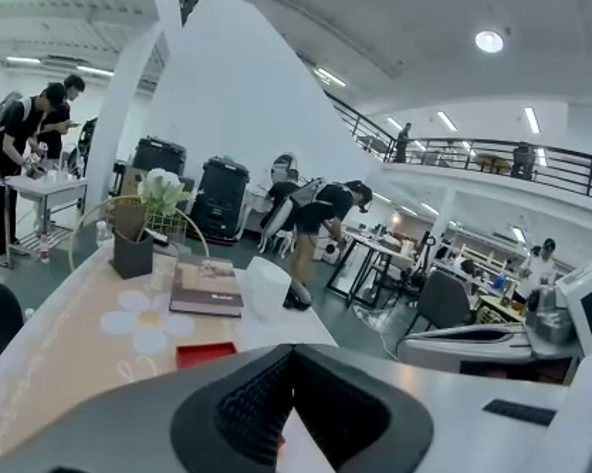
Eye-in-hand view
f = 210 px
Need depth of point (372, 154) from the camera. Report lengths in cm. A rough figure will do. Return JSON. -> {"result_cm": 541}
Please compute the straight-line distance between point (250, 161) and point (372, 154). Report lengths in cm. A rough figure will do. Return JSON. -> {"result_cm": 367}
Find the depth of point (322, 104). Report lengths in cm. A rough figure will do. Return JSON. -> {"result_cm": 349}
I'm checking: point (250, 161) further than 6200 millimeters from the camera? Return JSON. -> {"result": false}
